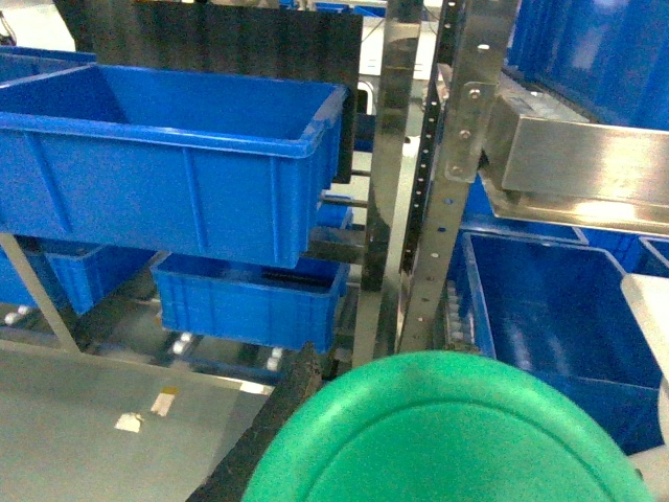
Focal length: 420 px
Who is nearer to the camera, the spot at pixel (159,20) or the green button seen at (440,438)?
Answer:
green button seen at (440,438)
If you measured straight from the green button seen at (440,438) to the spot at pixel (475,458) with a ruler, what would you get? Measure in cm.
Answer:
0.7
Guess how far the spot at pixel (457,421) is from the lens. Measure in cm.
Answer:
8.4
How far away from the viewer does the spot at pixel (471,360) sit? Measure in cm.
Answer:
9.0
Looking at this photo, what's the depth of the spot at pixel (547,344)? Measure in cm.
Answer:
92.9
